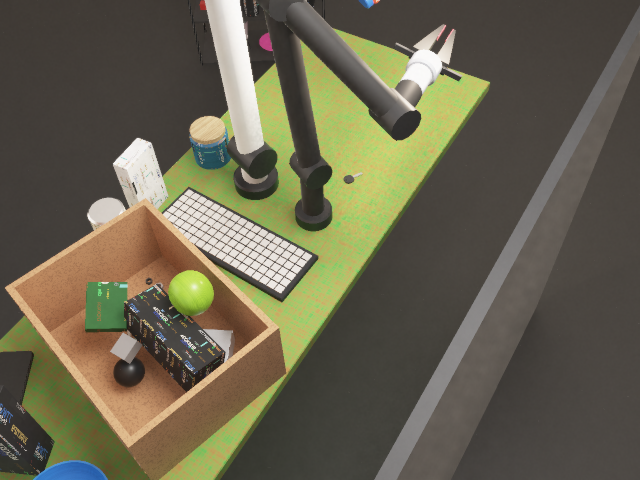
[request] Of the jar at pixel (209,142) and the block at pixel (126,348), which has the smaller depth?
A. the jar
B. the block
[reply] B
[request] Give your best guess for how wide the jar at pixel (209,142) is.
A. 16 cm
B. 8 cm
[reply] B
[request] Give the depth of the keyboard relative to the camera.
A. 443 cm
B. 146 cm
C. 254 cm
D. 84 cm
[reply] B
[request] What is the real-world size of the jar at pixel (209,142) at its longest?
A. 12 cm
B. 21 cm
[reply] A
